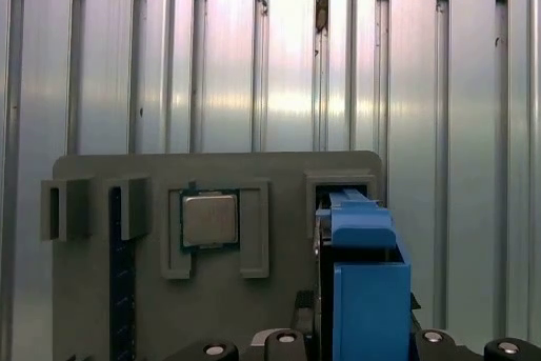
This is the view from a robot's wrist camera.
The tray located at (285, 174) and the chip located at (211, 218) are 0.053 m apart.
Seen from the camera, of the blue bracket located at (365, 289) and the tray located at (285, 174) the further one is the tray.
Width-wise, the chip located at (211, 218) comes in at 0.032 m.
